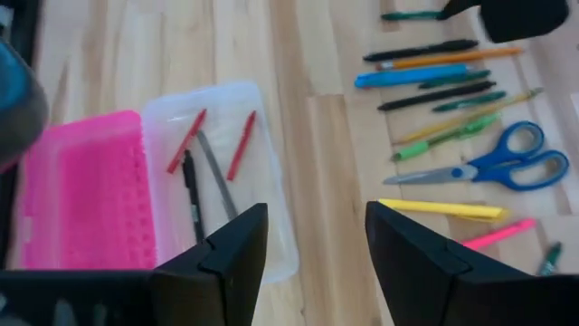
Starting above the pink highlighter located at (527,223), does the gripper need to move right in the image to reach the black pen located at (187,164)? no
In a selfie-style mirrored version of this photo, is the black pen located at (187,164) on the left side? no
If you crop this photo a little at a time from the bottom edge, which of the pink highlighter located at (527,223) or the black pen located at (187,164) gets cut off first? the pink highlighter
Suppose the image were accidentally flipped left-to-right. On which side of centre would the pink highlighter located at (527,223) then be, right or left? left
